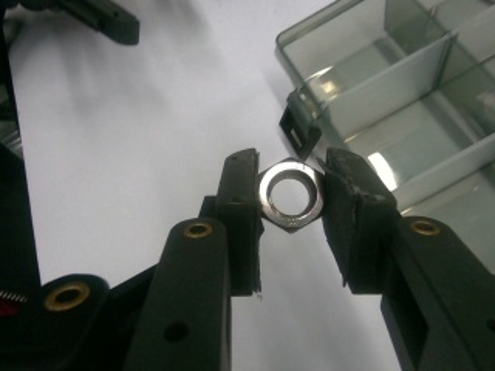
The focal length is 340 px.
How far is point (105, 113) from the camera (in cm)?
24.3
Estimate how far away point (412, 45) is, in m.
0.180
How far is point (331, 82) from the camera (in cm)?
19.8
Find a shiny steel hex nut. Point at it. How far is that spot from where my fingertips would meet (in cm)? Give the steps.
Where the fingertips would meet: at (293, 204), depth: about 11.2 cm
Shiny steel hex nut: at (291, 170), depth: about 9.6 cm
Ahead = object depth - fingertip depth = 9.6 - 11.2 = -1.6 cm
Right of the fingertips: about -0.2 cm
Down from the fingertips: about -1.1 cm
Total distance = sqrt(ahead^2 + right^2 + down^2) = sqrt((-1.6)^2 + (-0.2)^2 + (-1.1)^2) = 2.0 cm
